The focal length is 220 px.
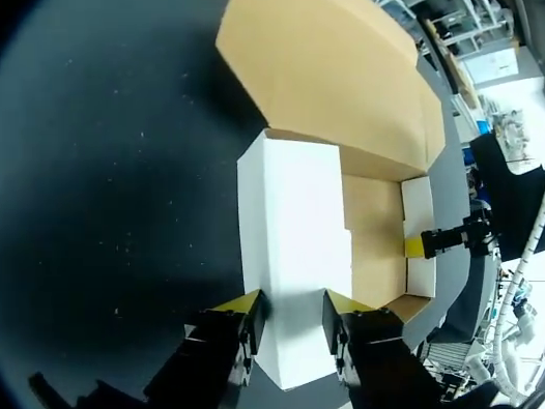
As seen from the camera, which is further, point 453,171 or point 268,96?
point 453,171

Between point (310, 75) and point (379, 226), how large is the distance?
0.155 m

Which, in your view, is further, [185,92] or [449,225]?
[449,225]

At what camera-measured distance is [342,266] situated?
0.373 feet

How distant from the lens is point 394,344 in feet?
0.185

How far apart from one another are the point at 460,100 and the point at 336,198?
1.381m

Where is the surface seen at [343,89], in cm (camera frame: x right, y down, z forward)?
(4.5, -7.7, 12.4)

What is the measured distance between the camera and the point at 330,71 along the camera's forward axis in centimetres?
11.7

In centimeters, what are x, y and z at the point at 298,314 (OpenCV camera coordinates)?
(1.2, 5.5, 10.0)

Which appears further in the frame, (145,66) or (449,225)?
(449,225)

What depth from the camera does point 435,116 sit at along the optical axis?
0.195m

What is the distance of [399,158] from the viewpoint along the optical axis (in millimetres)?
158

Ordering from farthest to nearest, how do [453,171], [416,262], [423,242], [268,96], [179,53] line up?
[453,171] > [416,262] > [423,242] > [179,53] > [268,96]

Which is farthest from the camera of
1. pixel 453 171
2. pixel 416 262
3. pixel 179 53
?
pixel 453 171

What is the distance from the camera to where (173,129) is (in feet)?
0.392

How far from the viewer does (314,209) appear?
0.110 metres

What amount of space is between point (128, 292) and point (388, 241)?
0.229 m

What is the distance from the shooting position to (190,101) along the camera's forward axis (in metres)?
0.125

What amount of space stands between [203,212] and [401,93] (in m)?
0.194

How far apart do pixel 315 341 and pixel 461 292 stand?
112.5 centimetres

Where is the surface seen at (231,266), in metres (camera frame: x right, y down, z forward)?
(-0.026, 0.038, 0.128)

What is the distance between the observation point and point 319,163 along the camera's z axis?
0.377ft

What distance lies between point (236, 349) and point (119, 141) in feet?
0.409
